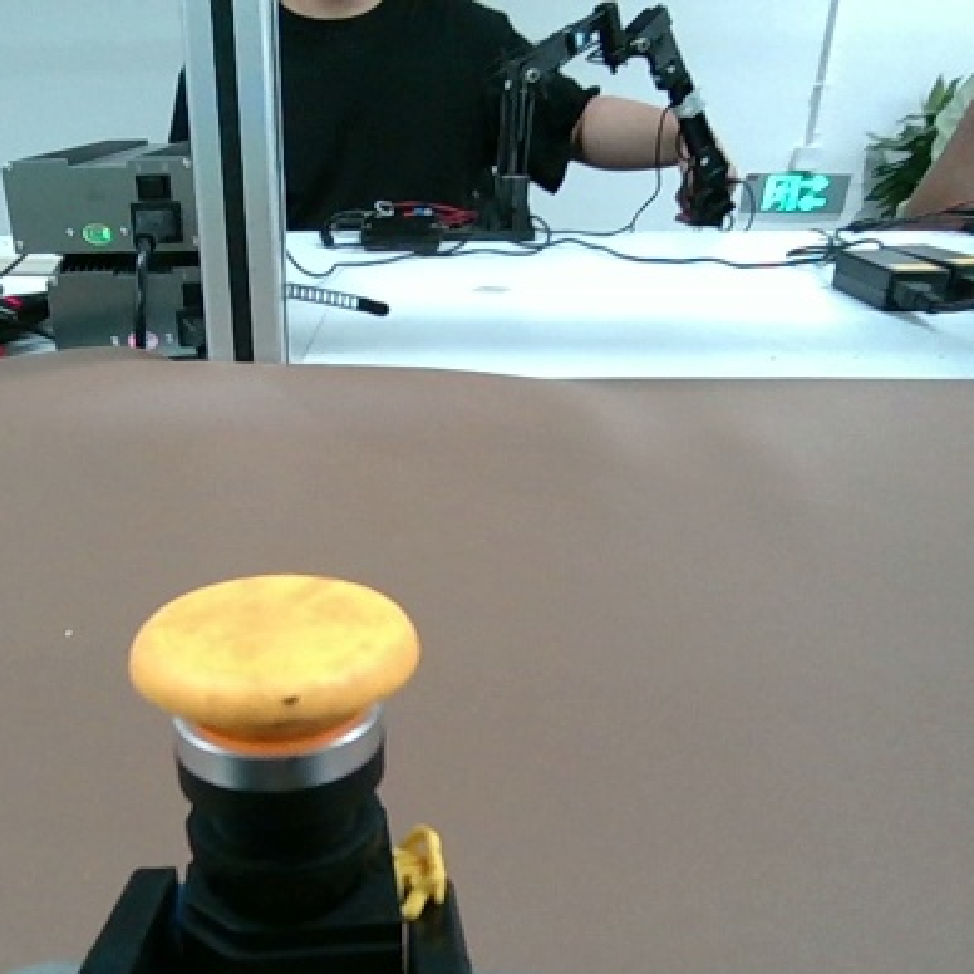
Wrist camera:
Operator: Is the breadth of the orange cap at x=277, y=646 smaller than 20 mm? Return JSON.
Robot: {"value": false}
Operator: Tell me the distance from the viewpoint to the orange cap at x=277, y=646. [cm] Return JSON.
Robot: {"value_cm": 12.6}
